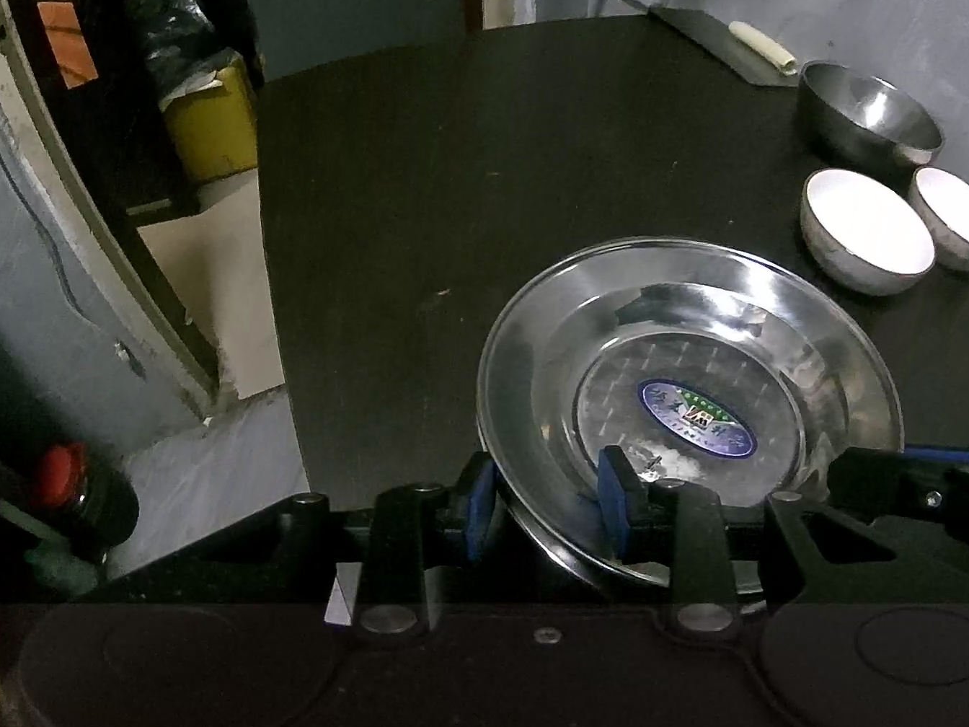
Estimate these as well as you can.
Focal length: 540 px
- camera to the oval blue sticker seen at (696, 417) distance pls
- Roughly 7.7 inches.
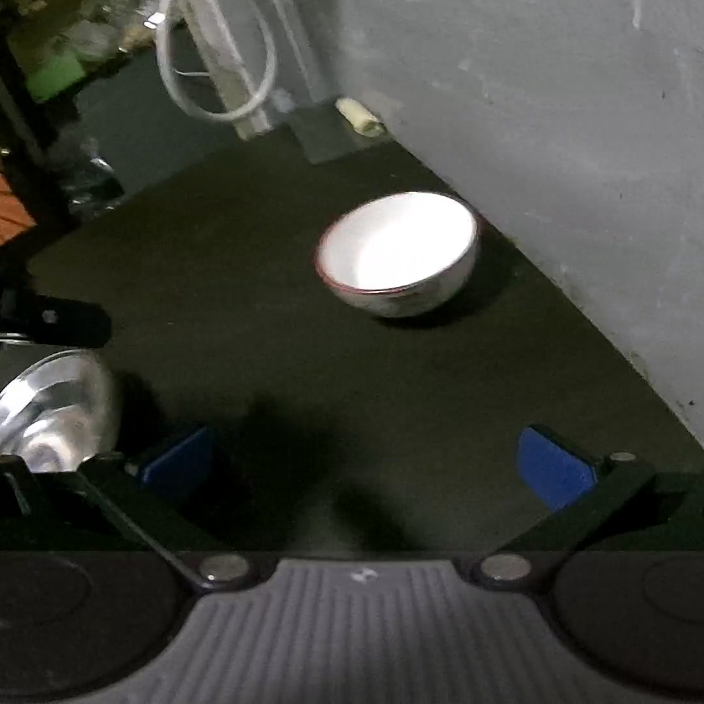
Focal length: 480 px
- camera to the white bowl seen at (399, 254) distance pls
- Roughly 10.1 inches.
